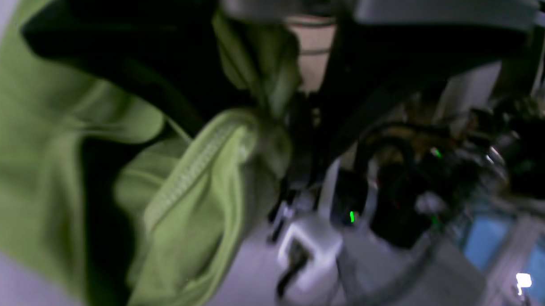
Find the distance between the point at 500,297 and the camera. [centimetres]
about 121.8 centimetres
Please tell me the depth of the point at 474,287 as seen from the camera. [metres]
about 0.650 metres
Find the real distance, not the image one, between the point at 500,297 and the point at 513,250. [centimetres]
about 27.3 centimetres
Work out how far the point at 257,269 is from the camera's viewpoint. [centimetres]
about 37.8 centimetres
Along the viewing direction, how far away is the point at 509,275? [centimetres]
about 125.5 centimetres
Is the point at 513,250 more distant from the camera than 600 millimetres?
yep
